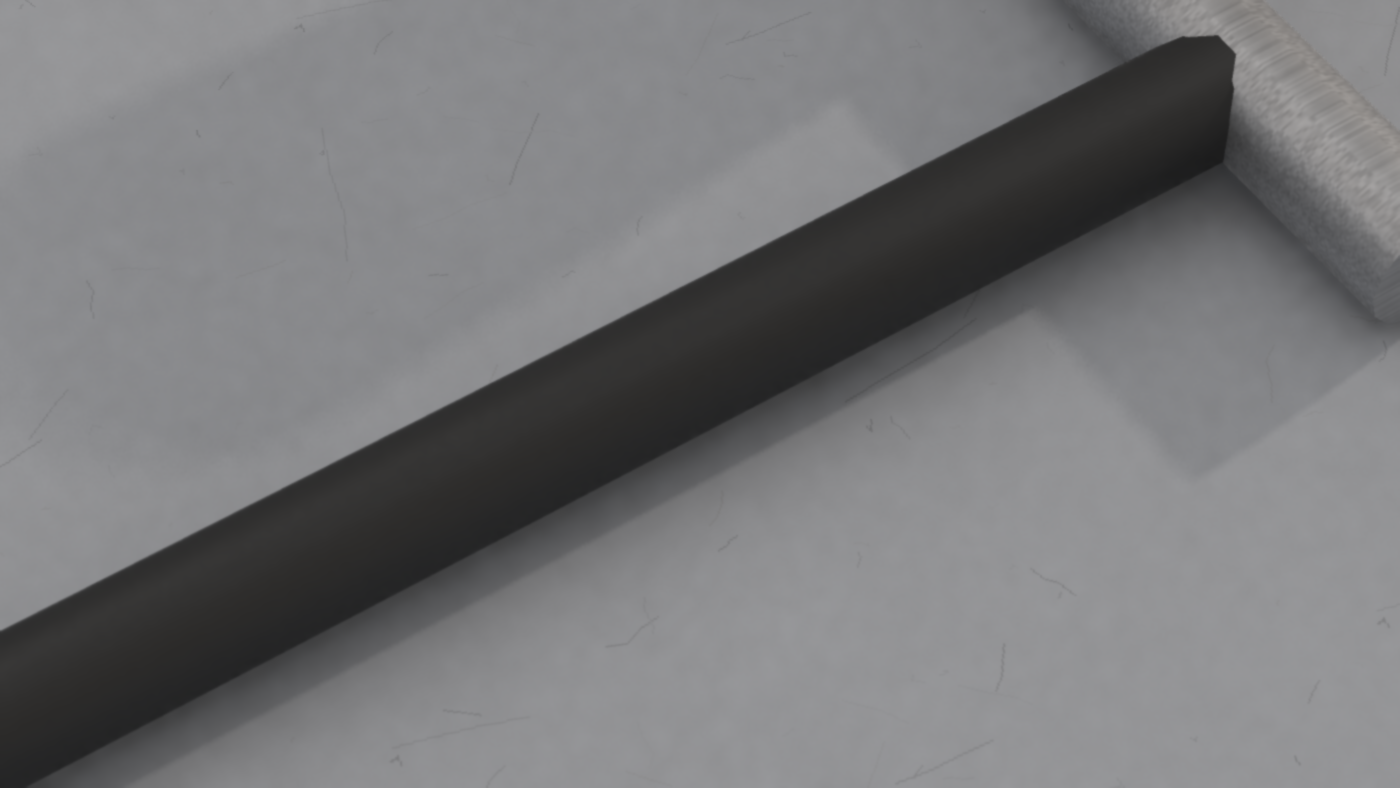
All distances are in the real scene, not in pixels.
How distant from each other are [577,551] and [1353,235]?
15.0 cm

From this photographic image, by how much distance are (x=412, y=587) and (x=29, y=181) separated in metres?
0.120

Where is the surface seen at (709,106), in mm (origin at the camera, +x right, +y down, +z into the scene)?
(2, -55, 697)

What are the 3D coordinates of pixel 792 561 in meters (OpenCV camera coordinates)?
(0.016, 0.029, 0.632)

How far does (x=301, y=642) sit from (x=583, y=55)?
149 mm

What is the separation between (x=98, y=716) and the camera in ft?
1.943

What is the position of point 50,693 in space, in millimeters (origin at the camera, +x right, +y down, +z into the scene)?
(-105, 48, 588)

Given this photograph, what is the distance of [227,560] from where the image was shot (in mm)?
601

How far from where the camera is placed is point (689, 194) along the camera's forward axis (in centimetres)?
68.3

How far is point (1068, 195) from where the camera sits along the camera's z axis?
2.153 feet

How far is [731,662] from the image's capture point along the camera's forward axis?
61.9 centimetres

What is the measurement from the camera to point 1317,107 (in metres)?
0.661

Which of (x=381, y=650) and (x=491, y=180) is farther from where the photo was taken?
(x=491, y=180)

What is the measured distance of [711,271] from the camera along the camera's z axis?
2.123ft

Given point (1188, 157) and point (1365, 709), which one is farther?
point (1188, 157)

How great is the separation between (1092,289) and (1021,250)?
0.020m

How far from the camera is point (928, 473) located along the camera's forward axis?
0.643 meters

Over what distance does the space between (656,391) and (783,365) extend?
0.025 metres

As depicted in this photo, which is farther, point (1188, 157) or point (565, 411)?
point (1188, 157)

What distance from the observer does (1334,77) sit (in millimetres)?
667

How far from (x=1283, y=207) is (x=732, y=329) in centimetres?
10.8
